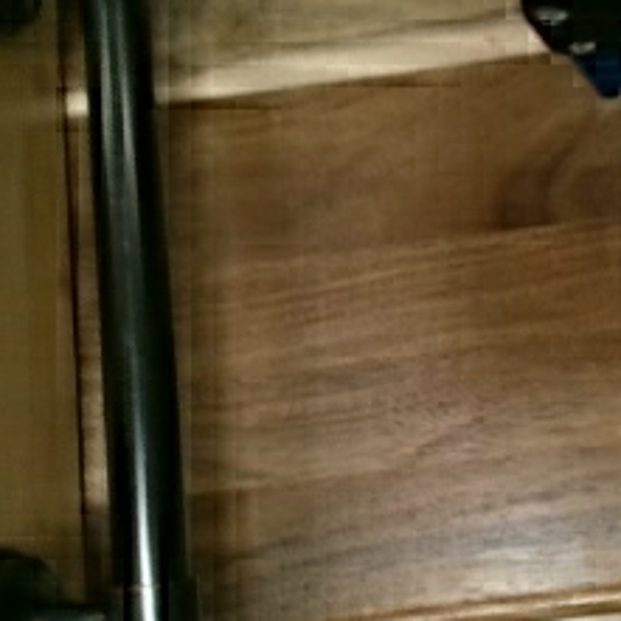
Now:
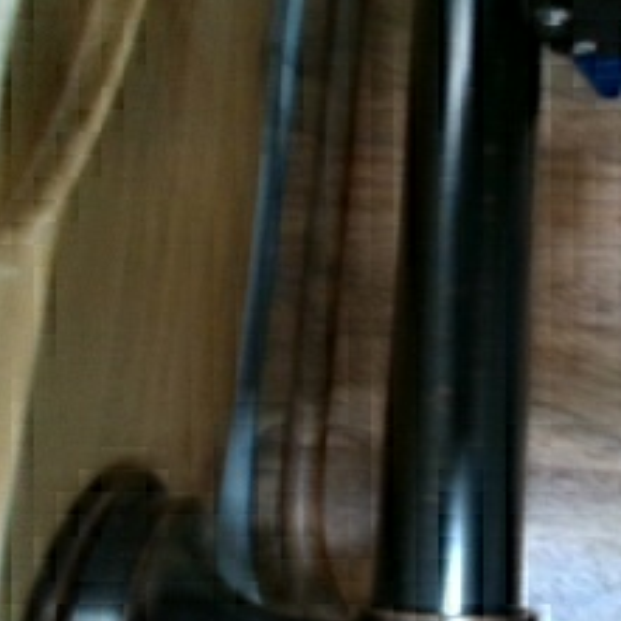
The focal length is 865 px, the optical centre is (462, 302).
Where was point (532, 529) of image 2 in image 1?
[192, 534]
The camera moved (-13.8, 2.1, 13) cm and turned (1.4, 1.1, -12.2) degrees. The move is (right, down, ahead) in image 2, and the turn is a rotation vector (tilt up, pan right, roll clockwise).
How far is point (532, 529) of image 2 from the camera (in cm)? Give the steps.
Same point in image 1: (192, 534)
Lens distortion: small
Corrected for the turn = (192, 534) rotated by (-1.4, -1.1, 12.2) degrees = (126, 493)
Parallax in x = 126 − 532 = -406 px
Pixels from centre = 126 − 462 = -336 px
Depth = (focal length × move right − pixels from centre × move ahead) ÷ parallax = (865 × (-13.8) − (-336) × 13) ÷ (-406) = (-11937 − (-4368)) ÷ (-406) = -7569 ÷ (-406) = 18.6 cm
